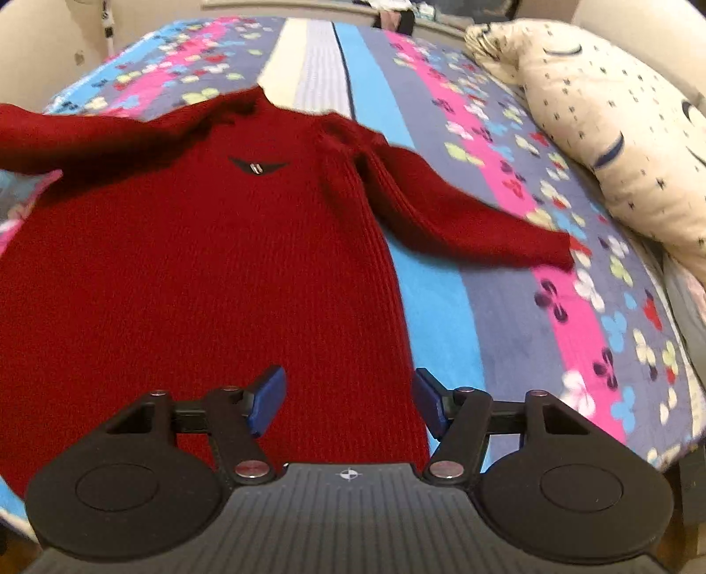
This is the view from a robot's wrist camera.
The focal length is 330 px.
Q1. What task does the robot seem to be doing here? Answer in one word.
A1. Folding

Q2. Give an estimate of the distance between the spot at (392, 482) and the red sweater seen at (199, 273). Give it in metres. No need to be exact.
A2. Around 0.28 m

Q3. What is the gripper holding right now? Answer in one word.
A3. Nothing

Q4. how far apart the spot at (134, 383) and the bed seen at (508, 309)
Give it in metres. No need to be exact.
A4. Around 0.38 m

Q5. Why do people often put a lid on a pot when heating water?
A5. A lid keeps heat in, so the water boils sooner.

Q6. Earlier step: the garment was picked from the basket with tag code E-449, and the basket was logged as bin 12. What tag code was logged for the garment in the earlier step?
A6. The garment's tag code was E-449.

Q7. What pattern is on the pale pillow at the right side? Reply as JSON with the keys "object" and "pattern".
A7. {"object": "pillow", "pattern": "dark crescent moons and small dots"}

